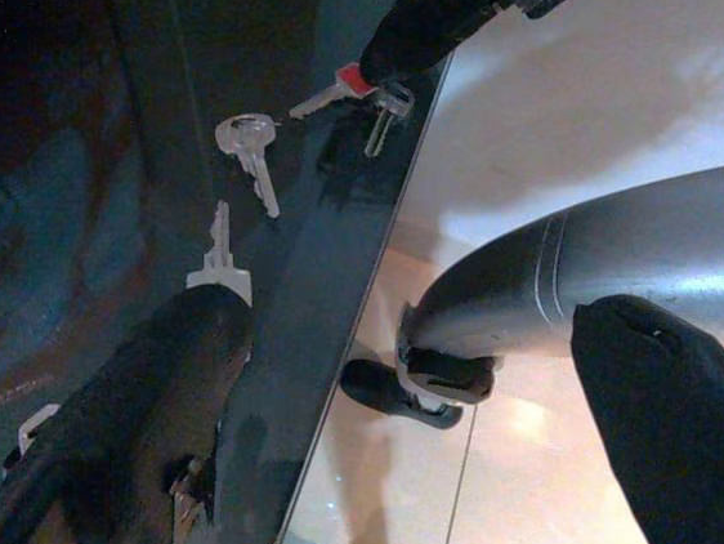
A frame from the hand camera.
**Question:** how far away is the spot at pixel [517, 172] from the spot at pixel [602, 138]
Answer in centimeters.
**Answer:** 12.1

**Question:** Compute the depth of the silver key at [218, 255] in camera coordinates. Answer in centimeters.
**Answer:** 21.7

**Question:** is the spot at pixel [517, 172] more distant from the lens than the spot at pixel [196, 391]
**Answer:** yes

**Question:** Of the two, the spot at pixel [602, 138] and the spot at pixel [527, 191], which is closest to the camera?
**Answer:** spot at pixel [602, 138]

